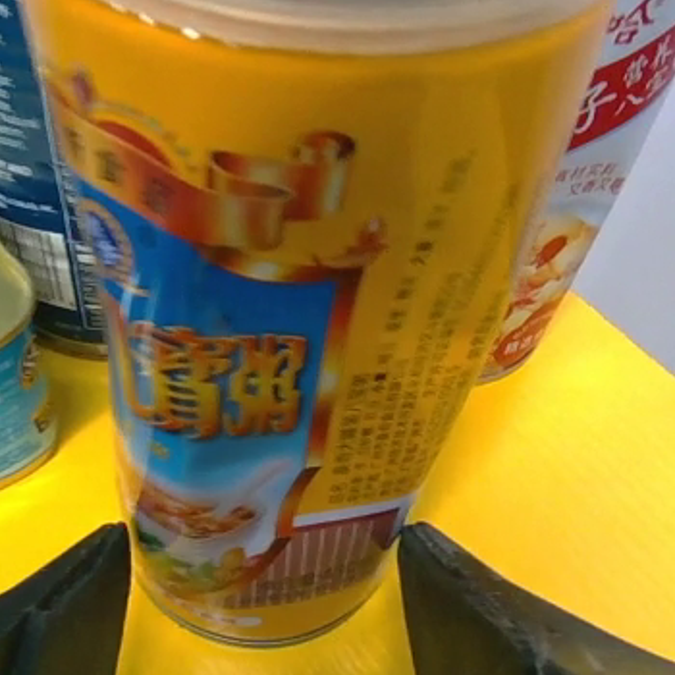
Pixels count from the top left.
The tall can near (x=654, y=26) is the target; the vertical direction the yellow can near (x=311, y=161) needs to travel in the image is up.
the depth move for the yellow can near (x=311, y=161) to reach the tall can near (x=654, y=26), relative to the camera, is farther
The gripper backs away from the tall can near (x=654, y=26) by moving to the left.
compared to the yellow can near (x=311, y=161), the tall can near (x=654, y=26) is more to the right in this shot.
